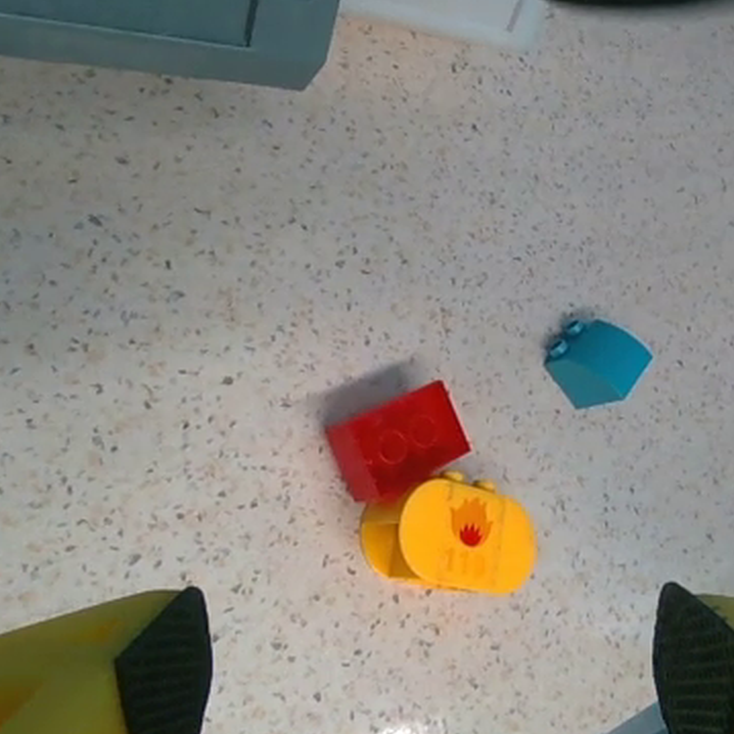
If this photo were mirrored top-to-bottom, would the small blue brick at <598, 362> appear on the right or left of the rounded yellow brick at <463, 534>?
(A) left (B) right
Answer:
B
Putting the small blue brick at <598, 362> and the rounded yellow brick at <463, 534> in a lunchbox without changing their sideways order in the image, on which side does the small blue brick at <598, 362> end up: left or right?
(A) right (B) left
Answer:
A
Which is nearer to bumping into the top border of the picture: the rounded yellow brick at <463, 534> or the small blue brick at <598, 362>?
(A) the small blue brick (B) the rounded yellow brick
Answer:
A
